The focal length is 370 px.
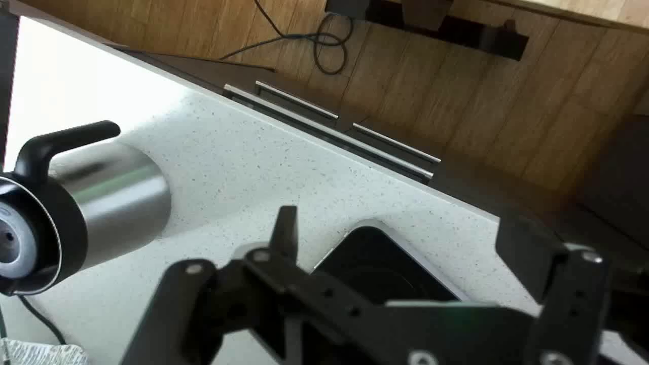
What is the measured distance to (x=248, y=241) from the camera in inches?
20.69

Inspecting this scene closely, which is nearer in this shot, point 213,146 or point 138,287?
point 213,146

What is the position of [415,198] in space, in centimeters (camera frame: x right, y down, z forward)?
(11.0, 1.8, 46.2)

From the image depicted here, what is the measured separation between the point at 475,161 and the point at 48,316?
1247 mm

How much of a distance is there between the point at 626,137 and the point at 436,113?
1.872 ft

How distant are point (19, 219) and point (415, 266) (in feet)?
1.394

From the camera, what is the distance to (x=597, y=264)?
0.112 metres

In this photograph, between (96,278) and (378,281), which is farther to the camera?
(96,278)

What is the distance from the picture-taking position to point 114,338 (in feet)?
2.040

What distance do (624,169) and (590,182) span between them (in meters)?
0.131

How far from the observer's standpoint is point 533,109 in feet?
4.047

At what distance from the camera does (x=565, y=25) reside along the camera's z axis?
1.154m

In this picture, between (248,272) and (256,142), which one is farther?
(256,142)

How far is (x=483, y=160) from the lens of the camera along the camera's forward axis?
1310 mm

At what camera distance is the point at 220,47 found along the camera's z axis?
1.413 metres

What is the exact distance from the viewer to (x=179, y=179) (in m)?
0.524

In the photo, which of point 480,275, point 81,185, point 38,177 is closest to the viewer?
point 38,177

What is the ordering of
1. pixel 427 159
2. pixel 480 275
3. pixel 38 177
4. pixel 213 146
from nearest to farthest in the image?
pixel 38 177 → pixel 480 275 → pixel 213 146 → pixel 427 159

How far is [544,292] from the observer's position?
12.7cm

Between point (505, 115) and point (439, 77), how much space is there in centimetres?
25.7

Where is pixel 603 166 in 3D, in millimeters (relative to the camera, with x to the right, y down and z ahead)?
(886, -58, 1196)

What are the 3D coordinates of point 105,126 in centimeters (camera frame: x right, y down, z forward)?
(-26.3, -6.8, 44.2)

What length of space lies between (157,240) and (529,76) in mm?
1203
